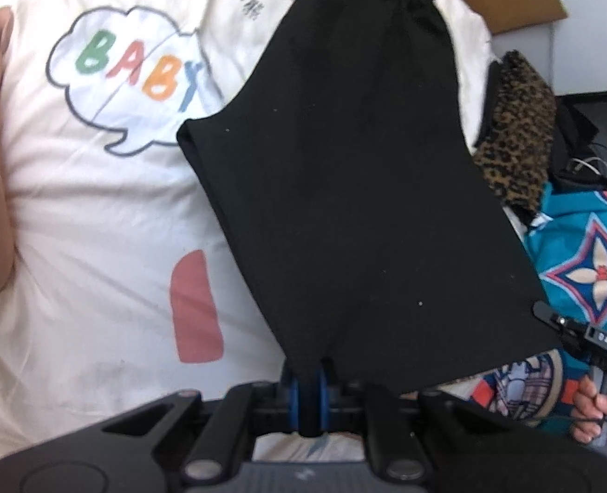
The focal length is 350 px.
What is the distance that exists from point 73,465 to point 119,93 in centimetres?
26.6

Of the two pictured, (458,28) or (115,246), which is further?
(458,28)

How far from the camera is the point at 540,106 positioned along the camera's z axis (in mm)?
472

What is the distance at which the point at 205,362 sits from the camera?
269 millimetres

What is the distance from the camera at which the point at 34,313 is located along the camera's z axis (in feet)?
0.639

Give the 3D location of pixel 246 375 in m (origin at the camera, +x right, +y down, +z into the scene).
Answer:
(-0.052, 0.116, 0.289)

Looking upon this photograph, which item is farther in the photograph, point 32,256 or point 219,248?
point 219,248

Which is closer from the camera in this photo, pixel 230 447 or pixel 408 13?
pixel 230 447

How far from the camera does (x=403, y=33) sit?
1.124 ft

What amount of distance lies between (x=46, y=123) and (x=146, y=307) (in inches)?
6.62

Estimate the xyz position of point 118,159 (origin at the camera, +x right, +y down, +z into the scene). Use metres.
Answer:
(-0.144, -0.071, 0.232)

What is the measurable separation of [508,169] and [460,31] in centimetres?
24.9

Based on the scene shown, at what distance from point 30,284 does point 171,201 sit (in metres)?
0.133

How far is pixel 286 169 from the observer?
0.266 m

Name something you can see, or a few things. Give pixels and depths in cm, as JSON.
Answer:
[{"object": "leopard print cloth", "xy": [517, 136], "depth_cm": 44.3}, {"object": "teal patterned garment", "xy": [587, 256], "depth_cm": 44.6}, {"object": "black garment", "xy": [355, 182], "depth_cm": 30.0}]

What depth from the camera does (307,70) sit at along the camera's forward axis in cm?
28.4

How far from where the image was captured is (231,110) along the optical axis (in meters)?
0.256

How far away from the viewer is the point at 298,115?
275mm
